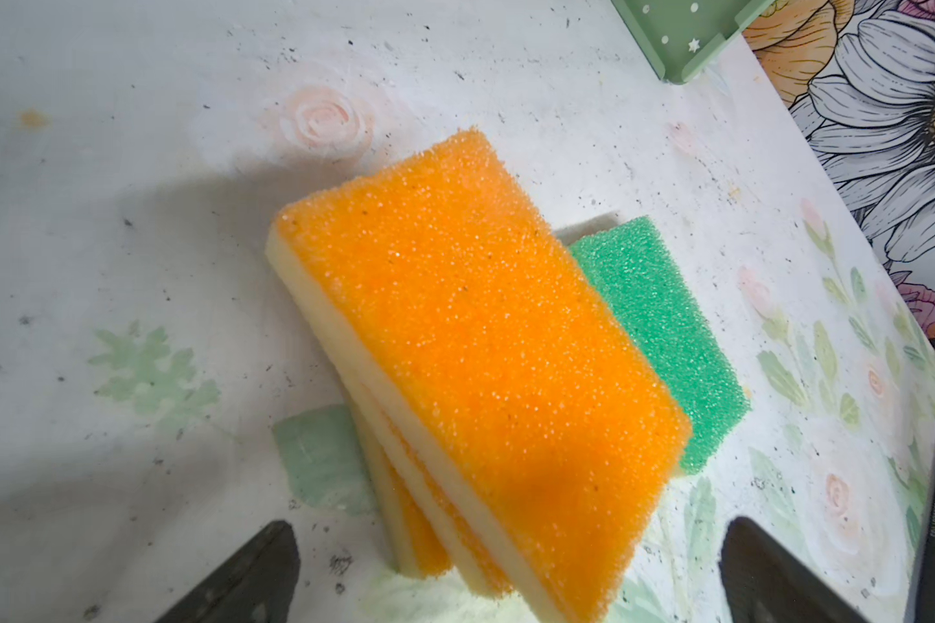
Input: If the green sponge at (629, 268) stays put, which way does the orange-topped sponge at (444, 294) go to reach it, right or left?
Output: Right.
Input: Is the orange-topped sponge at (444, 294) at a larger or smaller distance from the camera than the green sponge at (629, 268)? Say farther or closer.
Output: Closer.
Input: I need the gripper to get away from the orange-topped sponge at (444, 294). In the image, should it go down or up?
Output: Down.
